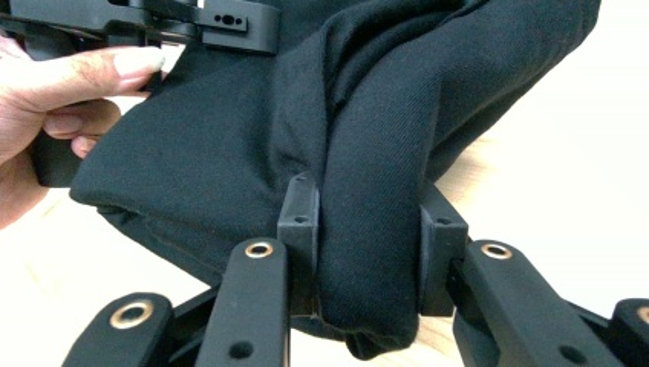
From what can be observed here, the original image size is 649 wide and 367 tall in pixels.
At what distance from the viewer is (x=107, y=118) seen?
0.175 metres

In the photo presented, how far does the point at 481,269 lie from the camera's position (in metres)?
0.065

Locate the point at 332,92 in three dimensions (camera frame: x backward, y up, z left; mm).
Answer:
(-97, 27, -3)

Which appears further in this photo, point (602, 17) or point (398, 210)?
point (602, 17)

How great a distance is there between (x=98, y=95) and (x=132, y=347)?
5.85 inches

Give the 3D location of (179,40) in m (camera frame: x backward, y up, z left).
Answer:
(-0.165, 0.072, 0.072)

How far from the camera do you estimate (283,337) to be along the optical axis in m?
0.050

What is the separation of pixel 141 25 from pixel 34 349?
0.710ft

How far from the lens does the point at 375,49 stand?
0.097m

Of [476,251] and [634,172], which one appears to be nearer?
[476,251]

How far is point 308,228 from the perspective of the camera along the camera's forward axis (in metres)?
0.075

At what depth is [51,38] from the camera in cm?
15.6

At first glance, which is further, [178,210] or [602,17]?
[602,17]

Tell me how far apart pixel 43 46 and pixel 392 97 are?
172mm

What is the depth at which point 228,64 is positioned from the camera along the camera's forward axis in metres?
0.167

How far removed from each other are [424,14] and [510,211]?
13.9cm

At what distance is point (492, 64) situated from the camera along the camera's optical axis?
93 millimetres
